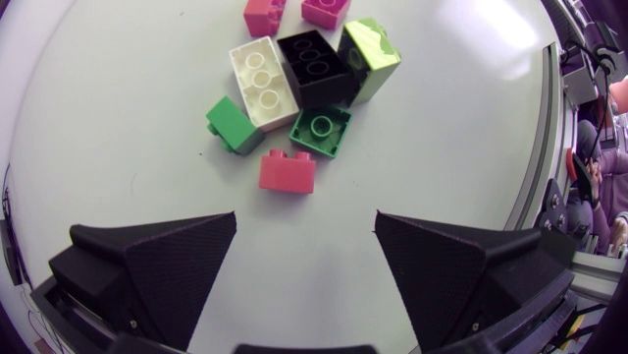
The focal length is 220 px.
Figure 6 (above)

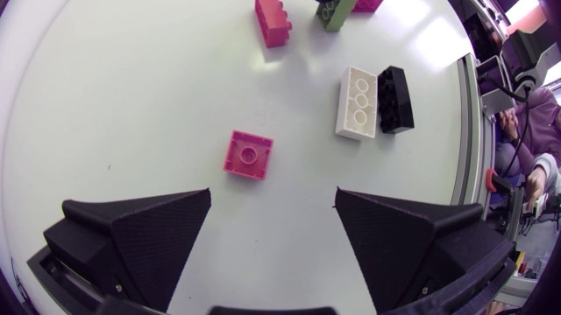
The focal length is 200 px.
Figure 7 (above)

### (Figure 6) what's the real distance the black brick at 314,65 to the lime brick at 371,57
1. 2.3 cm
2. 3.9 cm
2.

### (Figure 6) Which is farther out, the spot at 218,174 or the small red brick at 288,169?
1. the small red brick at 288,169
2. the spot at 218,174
2.

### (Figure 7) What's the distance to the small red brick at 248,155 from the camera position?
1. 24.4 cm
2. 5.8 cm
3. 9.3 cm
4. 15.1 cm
4.

